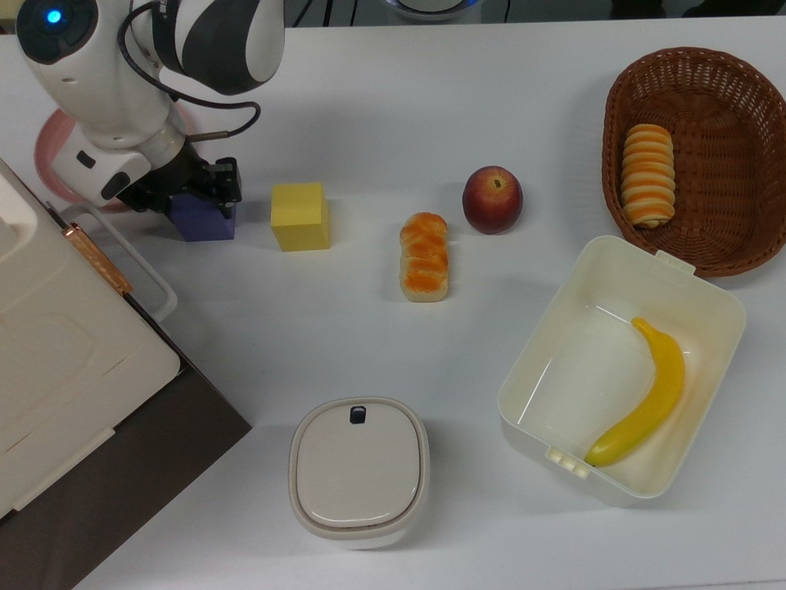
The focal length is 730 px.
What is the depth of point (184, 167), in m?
0.77
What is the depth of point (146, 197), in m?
0.86
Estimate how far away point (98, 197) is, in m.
0.70
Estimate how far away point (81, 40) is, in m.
0.58
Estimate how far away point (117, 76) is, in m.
0.62
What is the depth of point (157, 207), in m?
0.86
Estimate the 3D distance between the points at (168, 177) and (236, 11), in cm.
21.6
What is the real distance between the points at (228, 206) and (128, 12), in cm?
28.9
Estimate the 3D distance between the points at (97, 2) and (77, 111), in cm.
9.8
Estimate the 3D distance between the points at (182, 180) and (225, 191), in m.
0.09
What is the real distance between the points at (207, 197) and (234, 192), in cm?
3.0
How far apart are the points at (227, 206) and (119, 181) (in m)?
0.19
